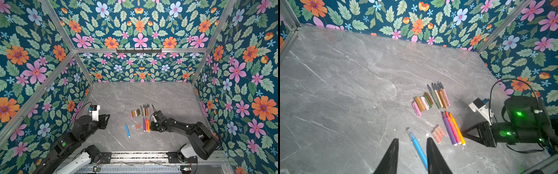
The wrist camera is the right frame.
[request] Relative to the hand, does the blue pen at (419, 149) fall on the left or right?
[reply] Right, judging by the image.
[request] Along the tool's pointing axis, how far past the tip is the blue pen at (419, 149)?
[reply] 13.5 cm or so.
